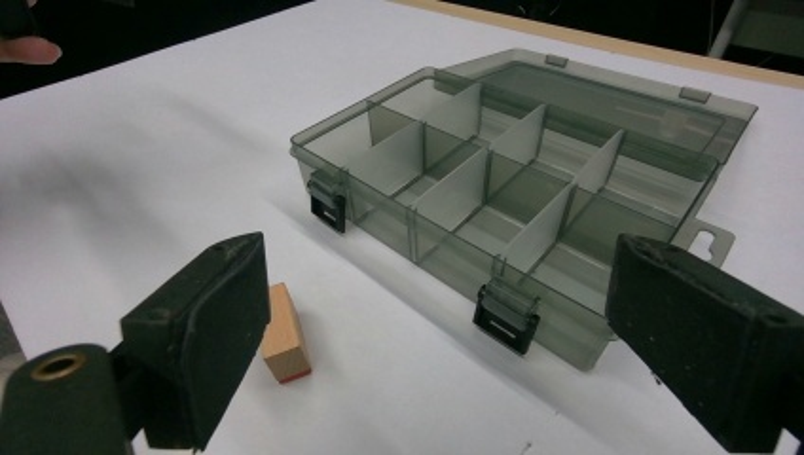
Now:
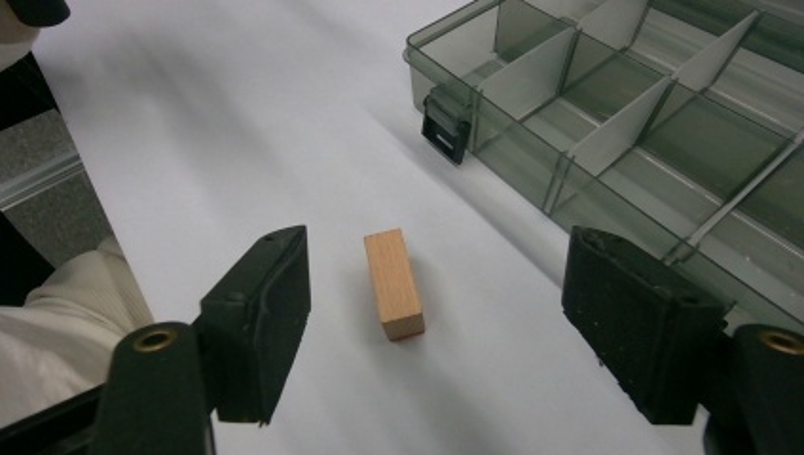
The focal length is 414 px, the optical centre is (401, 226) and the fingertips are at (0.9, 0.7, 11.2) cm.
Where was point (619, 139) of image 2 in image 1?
[462, 197]
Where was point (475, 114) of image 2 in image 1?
[347, 189]
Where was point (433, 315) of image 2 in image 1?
[318, 356]
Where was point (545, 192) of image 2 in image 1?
[407, 243]
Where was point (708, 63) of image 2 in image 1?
[525, 139]
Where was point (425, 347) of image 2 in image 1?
[313, 385]
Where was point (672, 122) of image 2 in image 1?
[512, 186]
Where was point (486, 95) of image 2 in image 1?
[352, 173]
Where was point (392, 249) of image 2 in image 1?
[276, 299]
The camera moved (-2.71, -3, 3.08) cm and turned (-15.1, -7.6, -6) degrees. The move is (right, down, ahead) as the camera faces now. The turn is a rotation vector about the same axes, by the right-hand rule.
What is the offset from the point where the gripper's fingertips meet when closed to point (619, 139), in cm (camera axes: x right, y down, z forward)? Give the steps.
Same point in image 1: (462, 197)
Lens distortion: small
Corrected for the turn = (462, 197) rotated by (15.1, 7.6, 6) degrees = (534, 90)
Disparity in x = 534 − 619 = -85 px
Pixels from centre = 534 − 401 = 133 px
Depth = (focal length × move right − pixels from centre × move ahead) ÷ disparity = (414 × (-2.71) − 133 × 3.08) ÷ (-85) = (-1121.94 − 409.64) ÷ (-85) = -1531.58 ÷ (-85) = 18.0 cm
Right of the camera = (x − centre x) × depth ÷ focal length = (619 − 401) × 18.0 ÷ 414 = 9.5 cm
Down from the camera = (y − centre y) × depth ÷ focal length = (139 − 226) × 18.0 ÷ 414 = -3.8 cm
From the fingertips = (right, down, depth) − fingertips = (9.5, -3.8, 18.0) − (0.9, 0.7, 11.2) = (8.6, -4.5, 6.8) cm
If I closed now, would that point be between the fingertips? no
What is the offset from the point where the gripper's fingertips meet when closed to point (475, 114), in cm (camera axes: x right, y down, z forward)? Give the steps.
Same point in image 1: (347, 189)
Lens distortion: small
Corrected for the turn = (347, 189) rotated by (15.1, 7.6, 6) degrees = (411, 72)
Disparity in x = 411 − 475 = -64 px
Pixels from centre = 411 − 401 = 10 px
Depth = (focal length × move right − pixels from centre × move ahead) ÷ disparity = (414 × (-2.71) − 10 × 3.08) ÷ (-64) = (-1121.94 − 30.8) ÷ (-64) = -1152.74 ÷ (-64) = 18.0 cm
Right of the camera = (x − centre x) × depth ÷ focal length = (475 − 401) × 18.0 ÷ 414 = 3.2 cm
Down from the camera = (y − centre y) × depth ÷ focal length = (114 − 226) × 18.0 ÷ 414 = -4.9 cm
From the fingertips = (right, down, depth) − fingertips = (3.2, -4.9, 18.0) − (0.9, 0.7, 11.2) = (2.3, -5.6, 6.8) cm
If I closed now, would that point be between the fingertips? no
